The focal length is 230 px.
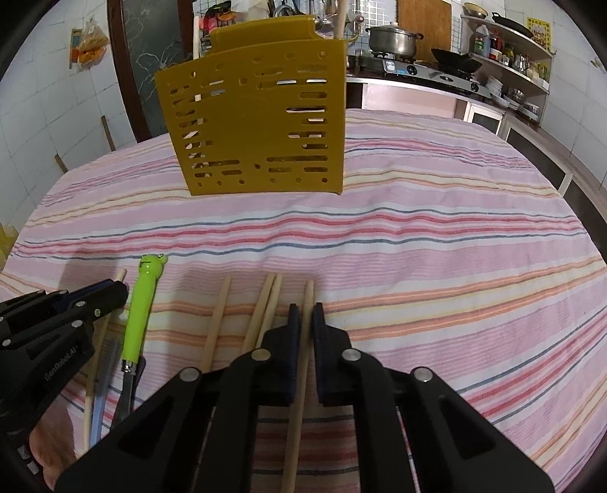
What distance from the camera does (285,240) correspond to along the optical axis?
161 millimetres

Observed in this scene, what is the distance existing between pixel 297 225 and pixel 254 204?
0.151 ft

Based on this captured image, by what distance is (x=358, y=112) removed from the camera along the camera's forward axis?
0.326m

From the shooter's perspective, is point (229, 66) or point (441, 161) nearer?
point (229, 66)

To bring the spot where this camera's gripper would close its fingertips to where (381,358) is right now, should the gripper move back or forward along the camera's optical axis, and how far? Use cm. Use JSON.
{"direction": "back", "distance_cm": 2.2}

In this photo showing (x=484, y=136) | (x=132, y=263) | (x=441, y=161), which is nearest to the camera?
(x=132, y=263)

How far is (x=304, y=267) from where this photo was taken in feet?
0.479

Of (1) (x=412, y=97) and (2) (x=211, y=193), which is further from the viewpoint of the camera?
(1) (x=412, y=97)

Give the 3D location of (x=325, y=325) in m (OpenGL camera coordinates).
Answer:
(0.009, -0.033, -0.098)

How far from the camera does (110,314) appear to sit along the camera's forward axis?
12.6 centimetres

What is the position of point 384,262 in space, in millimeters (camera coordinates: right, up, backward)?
(51, -9, -145)

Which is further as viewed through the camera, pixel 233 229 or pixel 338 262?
pixel 233 229

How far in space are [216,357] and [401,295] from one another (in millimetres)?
111

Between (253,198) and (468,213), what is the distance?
0.195 meters

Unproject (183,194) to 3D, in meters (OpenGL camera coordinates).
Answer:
(-0.123, 0.055, -0.211)

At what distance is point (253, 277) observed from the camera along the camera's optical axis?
0.144 meters

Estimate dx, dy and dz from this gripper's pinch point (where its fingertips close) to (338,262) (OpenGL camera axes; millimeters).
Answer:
(20, 28, -18)

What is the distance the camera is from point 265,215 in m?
0.180

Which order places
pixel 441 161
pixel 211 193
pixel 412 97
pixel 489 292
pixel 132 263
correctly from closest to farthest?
pixel 489 292
pixel 132 263
pixel 211 193
pixel 441 161
pixel 412 97

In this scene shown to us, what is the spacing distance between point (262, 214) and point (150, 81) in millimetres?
1679

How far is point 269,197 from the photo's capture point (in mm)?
194

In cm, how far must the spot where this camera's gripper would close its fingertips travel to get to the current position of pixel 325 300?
1.3

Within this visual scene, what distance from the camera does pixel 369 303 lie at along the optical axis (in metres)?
0.128

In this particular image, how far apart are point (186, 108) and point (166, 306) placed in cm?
15.2

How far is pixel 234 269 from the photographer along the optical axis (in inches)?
5.81

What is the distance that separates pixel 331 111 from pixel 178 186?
175 mm

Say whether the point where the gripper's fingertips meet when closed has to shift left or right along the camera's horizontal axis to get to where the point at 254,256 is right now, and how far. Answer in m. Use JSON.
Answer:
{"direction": "left", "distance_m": 0.035}
